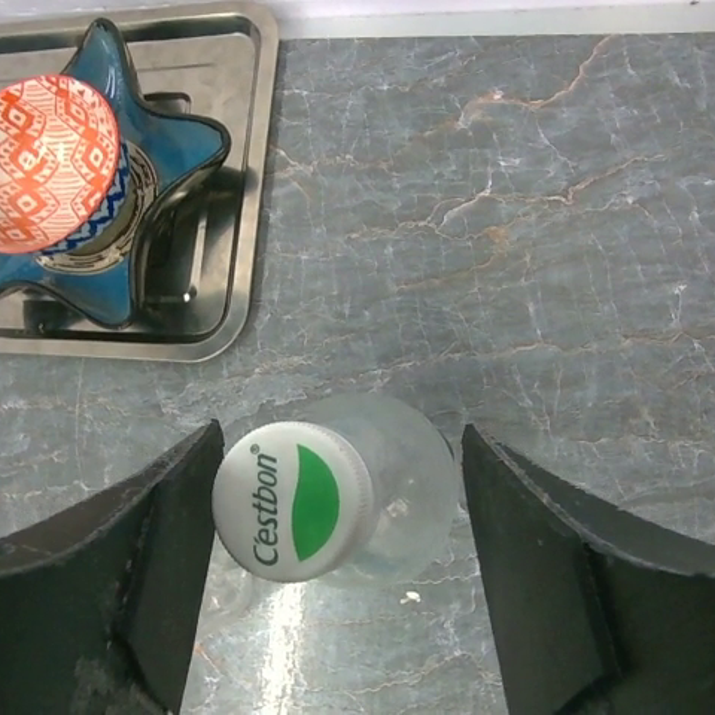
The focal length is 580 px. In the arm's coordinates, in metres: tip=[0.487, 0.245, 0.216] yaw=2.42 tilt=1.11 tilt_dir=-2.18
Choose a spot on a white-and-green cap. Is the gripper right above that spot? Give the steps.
White-and-green cap: pixel (291, 487)
Spot straight below the gripper: (342, 439)
Error right in the picture ≈ -0.003 m
Error up in the picture ≈ -0.012 m
Picture right, in the arm's axes = (cos(yaw), sin(yaw)) = (cos(2.42), sin(2.42)) = (-0.751, 0.661)
Picture up, in the arm's axes = (-sin(yaw), cos(yaw)) = (-0.661, -0.751)
Move = error right × picture right + error up × picture up = -0.003 × (-0.751, 0.661) + (-0.012) × (-0.661, -0.751) = (0.010, 0.007) m
Goal = tip + move = (0.487, 0.245) + (0.010, 0.007) = (0.497, 0.252) m
Distance to move = √(0.010² + 0.007²) = 0.012 m
Lined up (within 0.02 m)? 0.012 < 0.02, so yes
